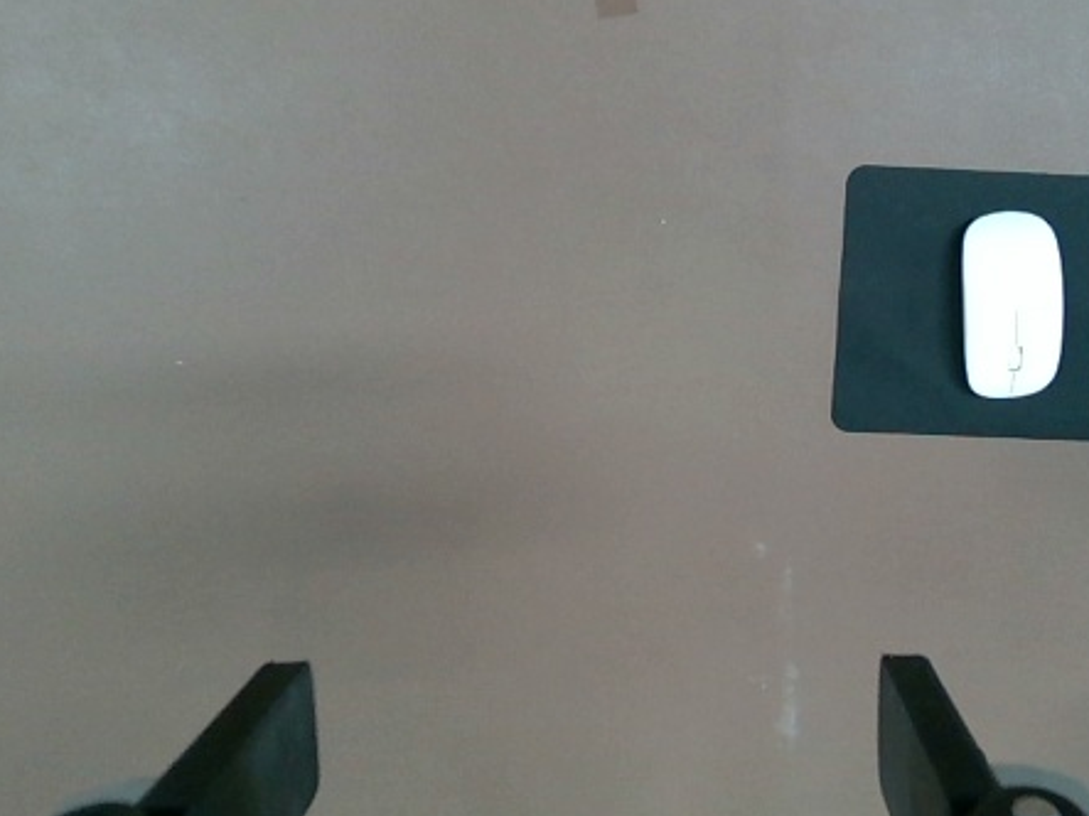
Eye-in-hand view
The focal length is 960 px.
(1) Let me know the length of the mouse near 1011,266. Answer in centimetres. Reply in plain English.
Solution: Looks like 11.0 centimetres.
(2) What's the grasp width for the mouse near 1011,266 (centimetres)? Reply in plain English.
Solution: I'd estimate 5.8 centimetres.
